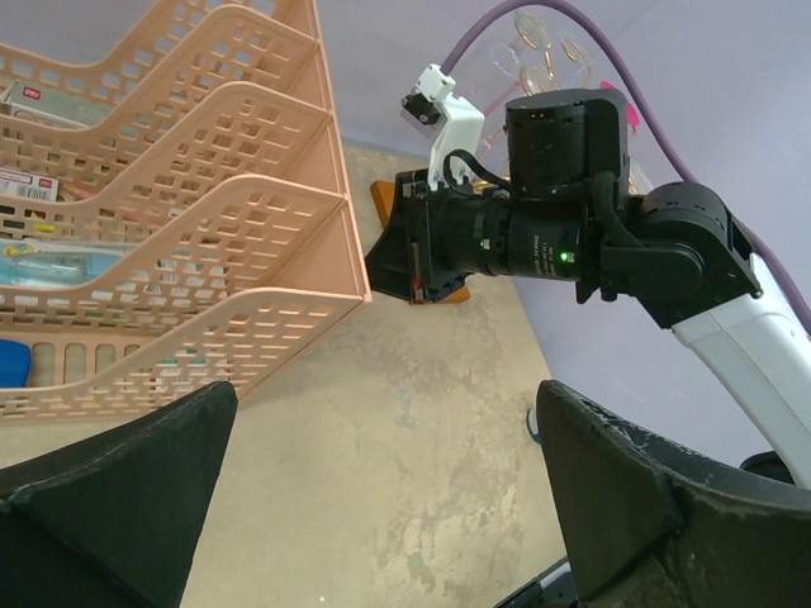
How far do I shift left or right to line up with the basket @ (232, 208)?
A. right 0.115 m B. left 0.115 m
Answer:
B.
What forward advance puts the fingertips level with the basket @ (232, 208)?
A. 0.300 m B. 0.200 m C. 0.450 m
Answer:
B.
